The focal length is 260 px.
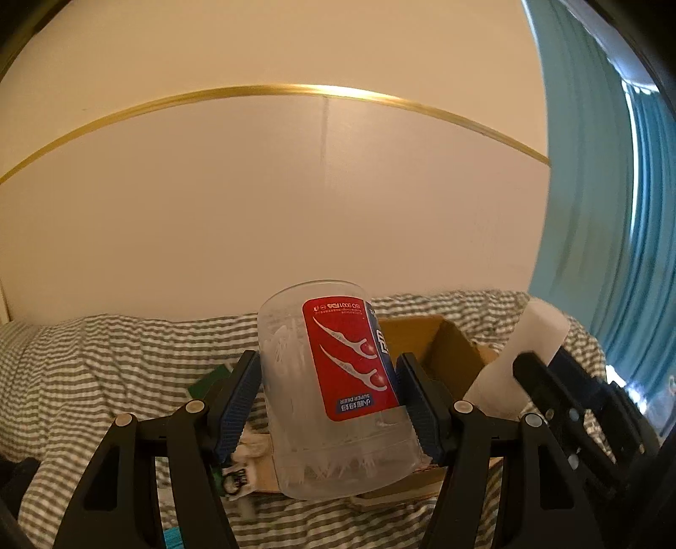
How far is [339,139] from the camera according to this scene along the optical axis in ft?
1.302

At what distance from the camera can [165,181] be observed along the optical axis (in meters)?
0.359

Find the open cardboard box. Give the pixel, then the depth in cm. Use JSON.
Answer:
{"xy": [444, 351], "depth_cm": 39.5}

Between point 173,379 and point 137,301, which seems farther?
point 137,301

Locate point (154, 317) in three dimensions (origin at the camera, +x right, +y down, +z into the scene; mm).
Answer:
(-368, 64, 455)

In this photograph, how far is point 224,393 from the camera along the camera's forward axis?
0.259ft

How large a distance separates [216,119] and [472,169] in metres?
0.512

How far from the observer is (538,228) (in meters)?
0.558

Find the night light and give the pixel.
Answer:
(528, 355)

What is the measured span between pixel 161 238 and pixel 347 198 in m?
0.350

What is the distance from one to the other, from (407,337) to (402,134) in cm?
36.3

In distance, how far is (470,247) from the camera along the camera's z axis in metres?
0.538

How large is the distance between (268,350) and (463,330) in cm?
48.1

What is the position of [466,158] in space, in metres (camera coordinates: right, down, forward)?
(0.290, -0.273, 0.446)

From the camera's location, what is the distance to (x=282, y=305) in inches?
4.02

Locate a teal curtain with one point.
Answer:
(613, 211)

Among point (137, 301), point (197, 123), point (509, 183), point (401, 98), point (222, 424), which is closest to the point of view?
point (222, 424)

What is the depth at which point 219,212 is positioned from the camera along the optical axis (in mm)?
408

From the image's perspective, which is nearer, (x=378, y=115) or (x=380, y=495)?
(x=380, y=495)

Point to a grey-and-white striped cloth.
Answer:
[106, 363]

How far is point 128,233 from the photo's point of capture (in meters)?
0.375
